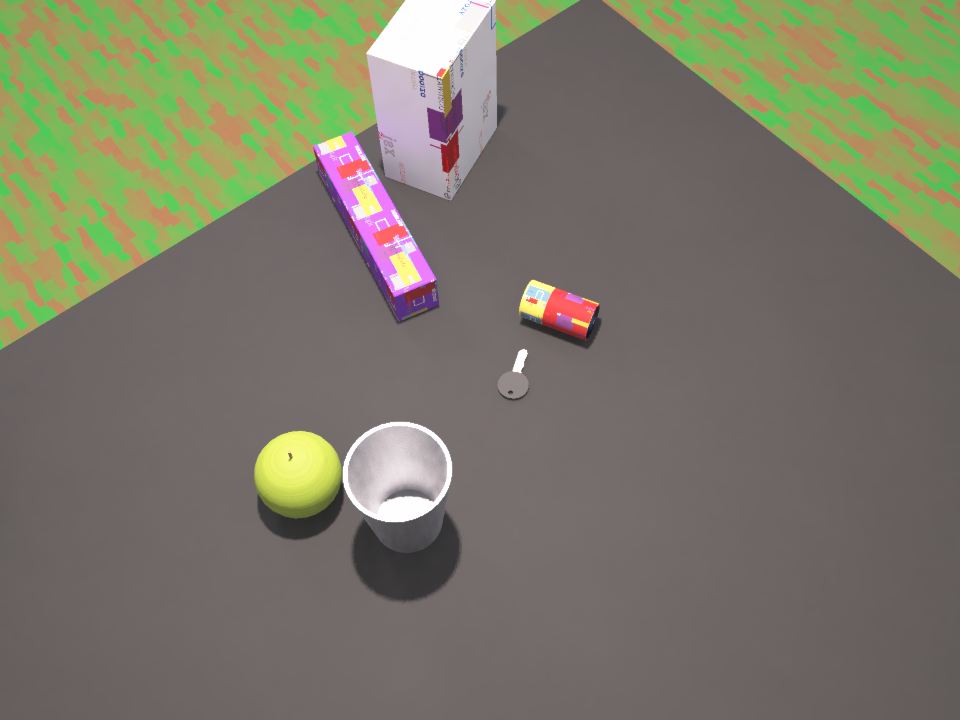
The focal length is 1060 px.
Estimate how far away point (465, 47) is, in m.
0.869
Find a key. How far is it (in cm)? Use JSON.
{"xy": [514, 380], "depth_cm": 88.0}
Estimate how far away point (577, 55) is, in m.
1.072
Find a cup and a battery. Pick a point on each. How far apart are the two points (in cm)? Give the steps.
Cup: at (400, 483), depth ≈ 82.3 cm
Battery: at (559, 310), depth ≈ 88.2 cm
Difference in the image plane ≈ 18.7 cm
Depth difference = 88.2 - 82.3 = 5.9 cm
Distance = sqrt(difference in the image plane^2 + depth difference^2) = sqrt(18.7^2 + 5.9^2) = 19.6 cm
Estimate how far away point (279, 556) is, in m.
0.811
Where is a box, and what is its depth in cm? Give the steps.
Location: (376, 227)
Edges: (353, 237), (398, 213)
Size in pixels = sqrt((398 - 353)^2 + (237 - 213)^2) = 51 px
Real size ≈ 4.5 cm
Distance from the camera = focal length * real size / size in pixels = 1060 * 4.5 / 51 = 93.5 cm
